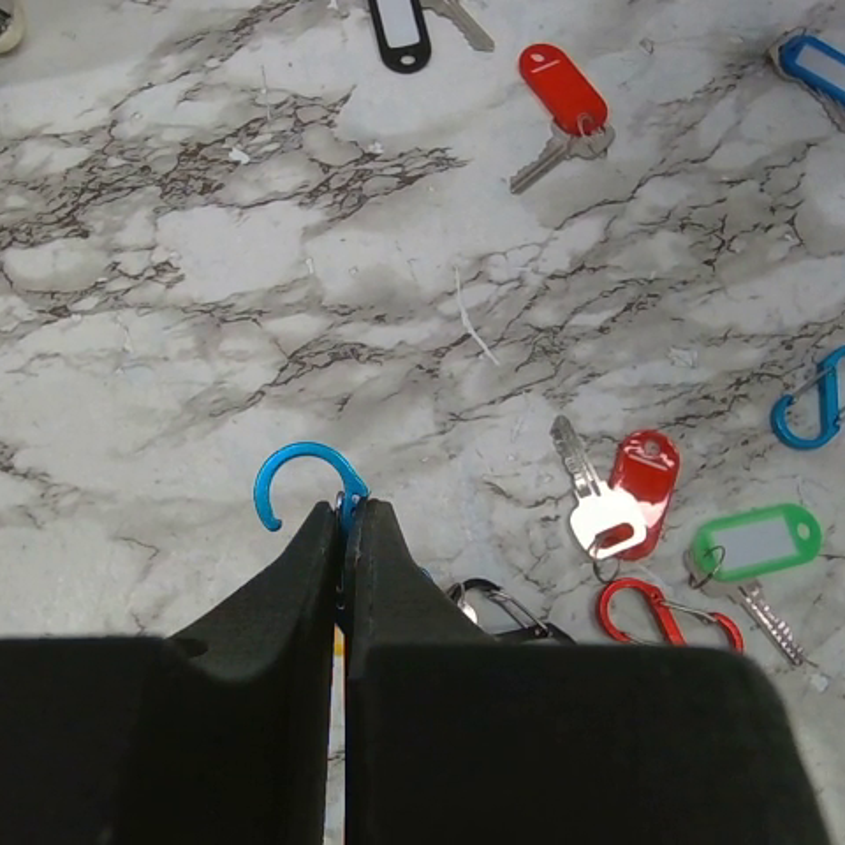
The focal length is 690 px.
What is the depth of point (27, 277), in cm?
26.1
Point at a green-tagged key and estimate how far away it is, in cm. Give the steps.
Location: (742, 546)
Edges: (748, 511), (763, 574)
Apparent size = sqrt((763 - 748)^2 + (574 - 511)^2) = 65 px
Physical size ≈ 2.3 cm
Distance = focal length * physical size / apparent size = 690 * 2.3 / 65 = 24.4 cm
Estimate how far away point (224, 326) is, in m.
0.259
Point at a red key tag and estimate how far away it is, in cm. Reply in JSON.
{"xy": [571, 97], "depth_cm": 28.8}
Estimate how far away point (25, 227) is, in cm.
26.6
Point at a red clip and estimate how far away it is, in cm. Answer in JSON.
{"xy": [652, 594], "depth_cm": 23.5}
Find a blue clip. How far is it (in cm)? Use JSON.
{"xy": [831, 414], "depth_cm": 25.5}
